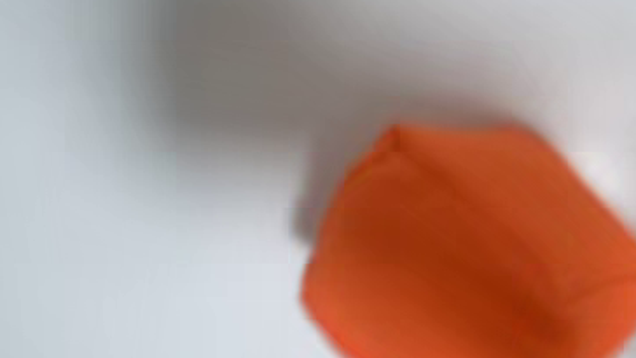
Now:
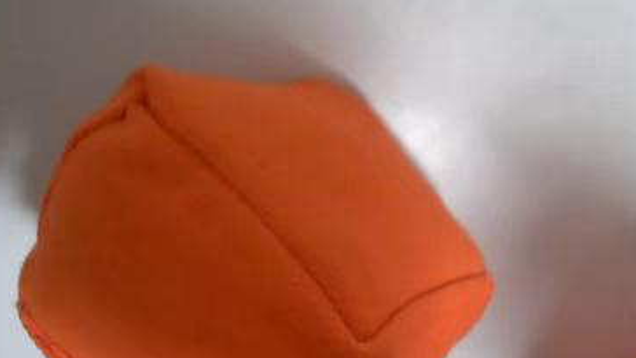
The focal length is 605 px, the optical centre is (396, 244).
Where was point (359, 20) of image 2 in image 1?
[541, 79]
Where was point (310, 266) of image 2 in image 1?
[520, 253]
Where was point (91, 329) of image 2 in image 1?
[363, 306]
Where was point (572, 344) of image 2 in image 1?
out of view
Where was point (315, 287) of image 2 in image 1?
[525, 268]
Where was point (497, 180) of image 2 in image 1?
out of view
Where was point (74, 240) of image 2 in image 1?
[352, 244]
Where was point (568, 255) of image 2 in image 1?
out of view
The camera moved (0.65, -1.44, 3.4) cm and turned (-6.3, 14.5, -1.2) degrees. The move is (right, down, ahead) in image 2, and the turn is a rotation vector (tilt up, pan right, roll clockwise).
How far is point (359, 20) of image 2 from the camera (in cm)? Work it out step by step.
Same point in image 1: (541, 79)
Lens distortion: small
With the camera's turn undone = (541, 79) rotated by (6.3, -14.5, 1.2) degrees = (392, 12)
Disparity in x = 392 - 359 = 33 px
Pixels from centre = 392 - 396 = -4 px
Depth = (focal length * move right - pixels from centre * move ahead) / disparity = (605 * 0.65 - (-4) * 3.4) / 33 = (393.25 - (-13.6)) / 33 = 406.85 / 33 = 12.3 cm
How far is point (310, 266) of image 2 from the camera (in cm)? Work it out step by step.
Same point in image 1: (520, 253)
Lens distortion: small
With the camera's turn undone = (520, 253) rotated by (6.3, -14.5, 1.2) degrees = (366, 187)
Disparity in y = 187 - 266 = -79 px
Pixels from centre = 187 - 244 = -57 px
Depth = (focal length * move down - pixels from centre * move ahead) / disparity = (605 * (-1.44) - (-57) * 3.4) / (-79) = (-871.2 - (-193.8)) / (-79) = -677.4 / (-79) = 8.6 cm
